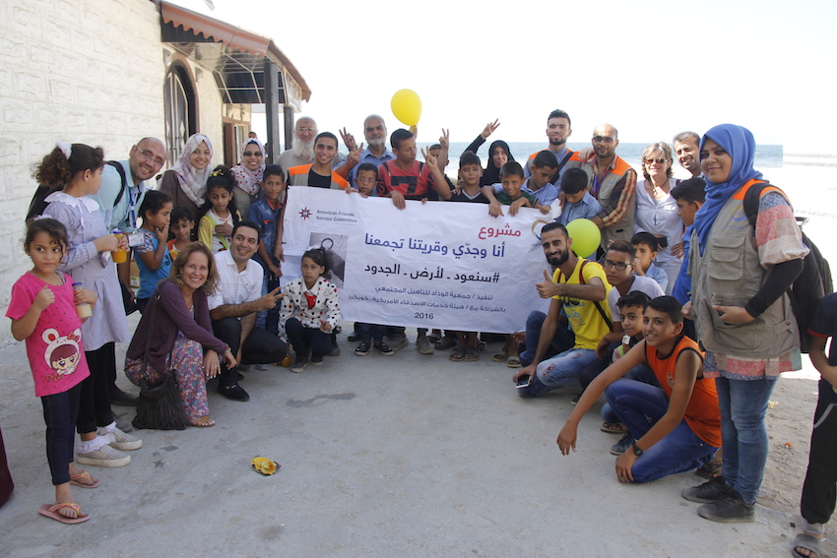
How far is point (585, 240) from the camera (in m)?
4.609
